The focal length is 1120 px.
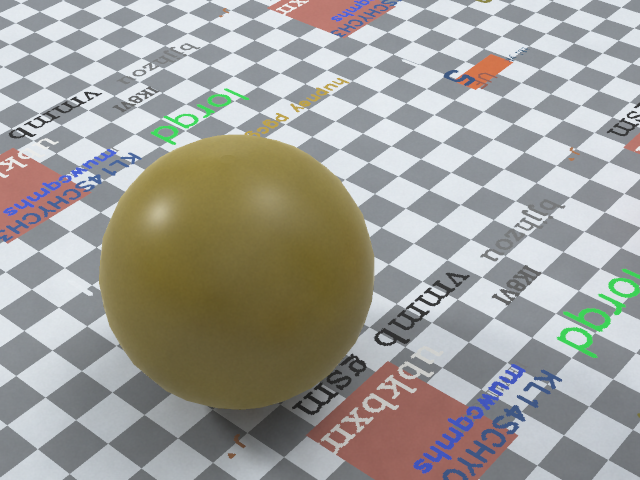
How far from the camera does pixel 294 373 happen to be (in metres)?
0.275

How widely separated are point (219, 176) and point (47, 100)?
7.41 inches

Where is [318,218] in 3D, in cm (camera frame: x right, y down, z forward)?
(0.0, -0.5, 27.1)

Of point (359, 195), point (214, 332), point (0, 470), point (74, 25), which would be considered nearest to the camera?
point (214, 332)

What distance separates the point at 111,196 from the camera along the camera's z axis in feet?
1.263

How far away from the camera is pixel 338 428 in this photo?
0.301 m

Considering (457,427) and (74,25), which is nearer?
(457,427)

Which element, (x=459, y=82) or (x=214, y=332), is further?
(x=459, y=82)

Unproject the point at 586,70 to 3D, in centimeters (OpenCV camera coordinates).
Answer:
(10.5, -6.7, 44.2)

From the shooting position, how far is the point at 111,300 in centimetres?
27.8

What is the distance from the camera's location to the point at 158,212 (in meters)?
0.269

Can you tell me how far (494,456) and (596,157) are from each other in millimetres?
144

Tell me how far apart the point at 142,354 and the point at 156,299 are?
0.018 m

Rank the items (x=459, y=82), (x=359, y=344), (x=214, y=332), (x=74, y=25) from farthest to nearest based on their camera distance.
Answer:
(x=74, y=25)
(x=459, y=82)
(x=359, y=344)
(x=214, y=332)

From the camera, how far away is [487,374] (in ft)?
1.035

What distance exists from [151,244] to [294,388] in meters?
0.052

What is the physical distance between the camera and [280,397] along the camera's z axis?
0.284 m

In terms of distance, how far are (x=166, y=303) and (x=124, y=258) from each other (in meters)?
0.017

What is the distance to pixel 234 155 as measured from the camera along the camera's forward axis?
0.275m

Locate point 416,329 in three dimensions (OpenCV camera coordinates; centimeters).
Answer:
(2.9, 2.6, 33.0)

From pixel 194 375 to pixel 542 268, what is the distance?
0.425 ft

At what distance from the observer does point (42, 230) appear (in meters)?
0.371
